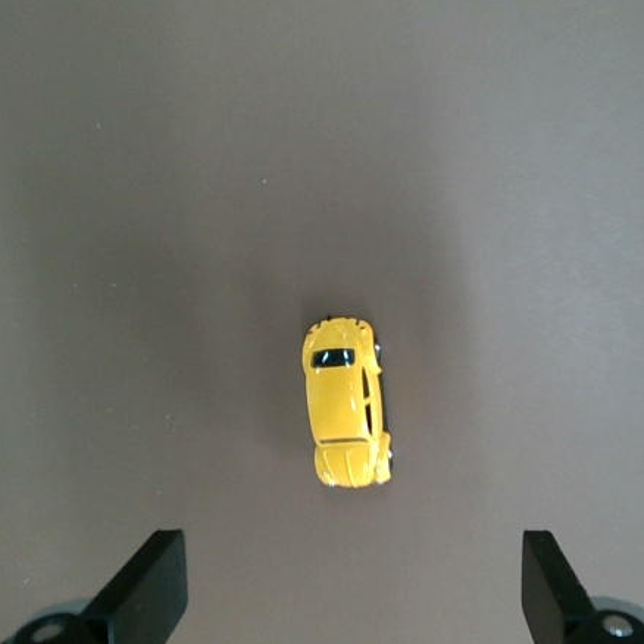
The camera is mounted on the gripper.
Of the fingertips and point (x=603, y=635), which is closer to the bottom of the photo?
point (x=603, y=635)
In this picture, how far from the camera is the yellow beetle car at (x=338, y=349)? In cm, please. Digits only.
33.2
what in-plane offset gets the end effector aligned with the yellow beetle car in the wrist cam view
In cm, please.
left: 2.0 and up: 3.4
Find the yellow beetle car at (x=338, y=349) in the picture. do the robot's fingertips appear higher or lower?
lower
